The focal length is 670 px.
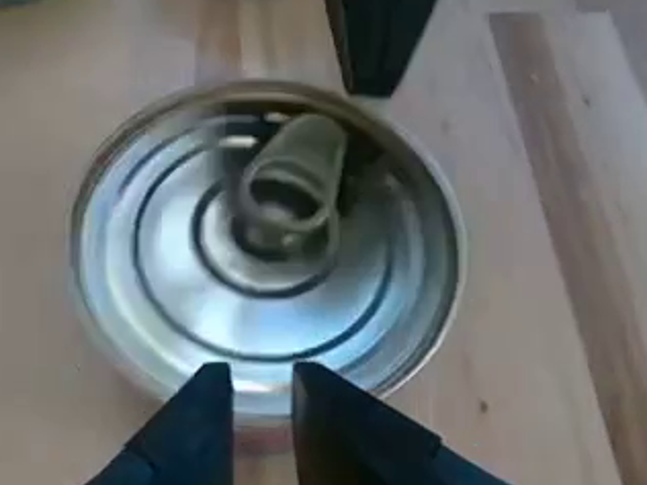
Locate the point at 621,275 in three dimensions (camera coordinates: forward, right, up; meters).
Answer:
(0.207, 0.083, -0.010)

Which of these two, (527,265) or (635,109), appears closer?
(527,265)

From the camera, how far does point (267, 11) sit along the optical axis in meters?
0.242

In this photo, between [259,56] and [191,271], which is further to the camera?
[259,56]

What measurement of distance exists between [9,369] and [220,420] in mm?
109

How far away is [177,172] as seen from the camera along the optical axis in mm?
156

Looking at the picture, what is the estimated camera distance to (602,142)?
23.2 cm

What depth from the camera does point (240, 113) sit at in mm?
163

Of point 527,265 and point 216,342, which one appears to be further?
point 527,265

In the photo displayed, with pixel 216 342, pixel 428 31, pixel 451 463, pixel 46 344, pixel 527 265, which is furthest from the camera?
pixel 428 31

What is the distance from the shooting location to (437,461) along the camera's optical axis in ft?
0.239

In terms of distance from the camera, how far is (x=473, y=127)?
227mm

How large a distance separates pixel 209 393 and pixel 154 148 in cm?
8.3

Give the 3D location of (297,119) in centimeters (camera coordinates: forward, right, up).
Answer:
(16.3, -0.7, 2.9)

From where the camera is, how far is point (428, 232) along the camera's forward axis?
0.160 meters

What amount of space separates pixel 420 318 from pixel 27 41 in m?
0.166

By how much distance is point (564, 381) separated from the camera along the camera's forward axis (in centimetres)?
18.7

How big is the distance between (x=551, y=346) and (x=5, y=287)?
15.1 centimetres

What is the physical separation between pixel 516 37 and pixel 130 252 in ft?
0.552

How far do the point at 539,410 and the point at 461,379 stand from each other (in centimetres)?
2.1

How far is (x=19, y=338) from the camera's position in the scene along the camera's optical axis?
0.167 meters

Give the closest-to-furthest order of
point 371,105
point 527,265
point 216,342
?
point 216,342
point 527,265
point 371,105

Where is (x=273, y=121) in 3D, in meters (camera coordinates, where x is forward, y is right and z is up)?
(0.164, -0.013, 0.029)
